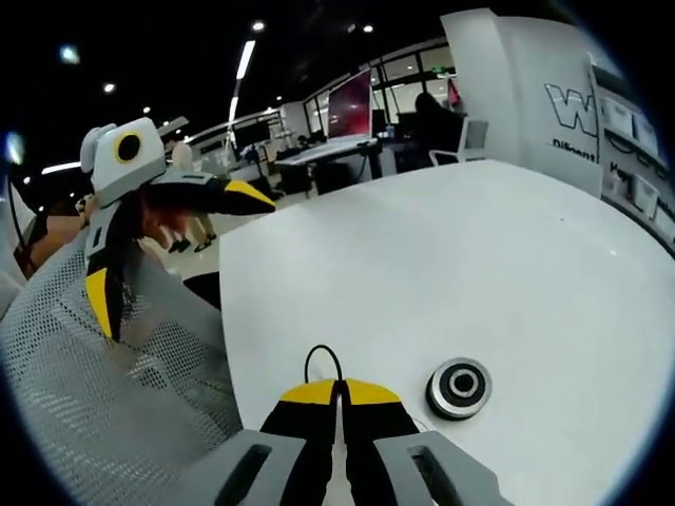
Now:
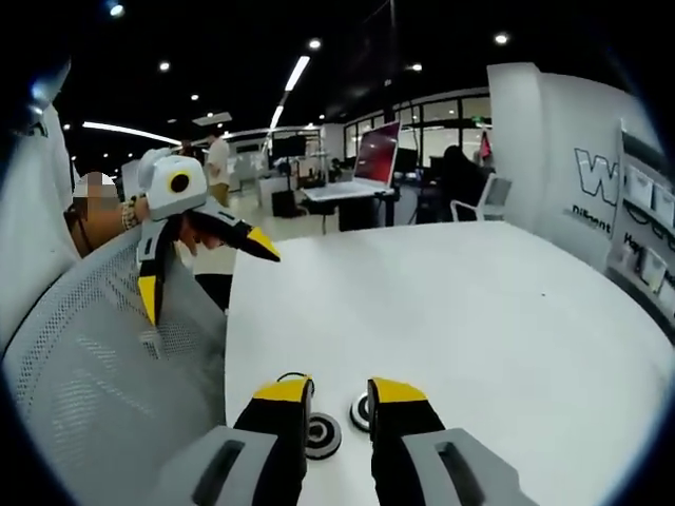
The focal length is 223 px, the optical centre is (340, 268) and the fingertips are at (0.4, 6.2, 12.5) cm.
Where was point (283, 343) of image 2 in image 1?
[292, 320]
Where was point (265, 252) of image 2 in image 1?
[251, 202]
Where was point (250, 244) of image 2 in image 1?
[230, 199]
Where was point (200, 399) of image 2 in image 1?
[208, 421]
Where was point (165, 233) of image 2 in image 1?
[118, 218]
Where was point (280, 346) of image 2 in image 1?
[289, 325]
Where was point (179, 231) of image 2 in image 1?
[141, 222]
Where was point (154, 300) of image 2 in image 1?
[106, 302]
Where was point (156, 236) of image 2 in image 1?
[107, 223]
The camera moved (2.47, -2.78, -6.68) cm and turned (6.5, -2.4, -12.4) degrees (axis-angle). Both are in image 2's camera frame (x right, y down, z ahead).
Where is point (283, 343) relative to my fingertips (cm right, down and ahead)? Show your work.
Match in image 1: (292, 320)
Lens distortion: small
With the camera's turn undone = (292, 320) rotated by (-6.5, 2.4, 12.4) degrees = (287, 336)
Shift in y = 336 - 343 = -7 px, too small to triangulate
Depth: about 26.3 cm
Right of the camera: about -7.1 cm
Down from the camera: about 9.4 cm
Offset = (right, down, depth) - fingertips = (-7.1, 9.4, 26.3) - (0.4, 6.2, 12.5) = (-7.5, 3.2, 13.8) cm
Between the fingers? no
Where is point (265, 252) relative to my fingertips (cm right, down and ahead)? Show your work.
Match in image 1: (251, 202)
Lens distortion: too large to triangulate
Depth: about 24.2 cm
Right of the camera: about -8.5 cm
Down from the camera: about -1.8 cm
Offset = (right, down, depth) - fingertips = (-8.5, -1.8, 24.2) - (0.4, 6.2, 12.5) = (-8.9, -8.0, 11.7) cm
Between the fingers? no
